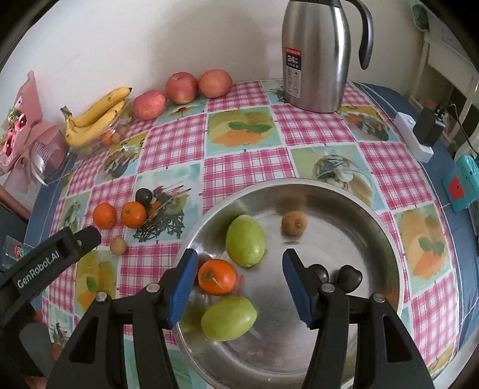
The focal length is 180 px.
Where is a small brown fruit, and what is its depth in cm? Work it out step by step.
Position in the image: (294, 223)
Opposite edges: (294, 210), (294, 237)
Span in the image = 237 - 210 = 27 px
True span ~ 2.7 cm
Depth = focal length * true span / span in the image = 180 * 2.7 / 27 = 18.0 cm
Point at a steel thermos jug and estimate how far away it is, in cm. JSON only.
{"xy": [317, 57], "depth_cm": 19.9}
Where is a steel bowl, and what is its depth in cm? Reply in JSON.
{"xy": [344, 197], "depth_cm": 17.3}
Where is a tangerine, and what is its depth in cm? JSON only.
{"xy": [217, 277], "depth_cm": 15.6}
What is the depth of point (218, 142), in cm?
27.7
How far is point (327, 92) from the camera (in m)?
0.25
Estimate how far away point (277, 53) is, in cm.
31.5
